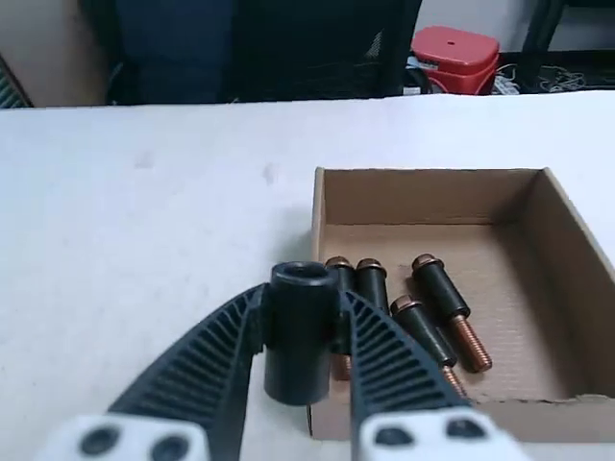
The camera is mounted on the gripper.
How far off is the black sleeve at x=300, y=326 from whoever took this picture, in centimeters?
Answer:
The black sleeve at x=300, y=326 sits about 12.2 cm away.
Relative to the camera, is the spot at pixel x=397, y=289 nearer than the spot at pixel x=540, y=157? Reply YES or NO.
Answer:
YES
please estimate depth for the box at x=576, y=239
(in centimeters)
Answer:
Its depth is about 24.5 cm.
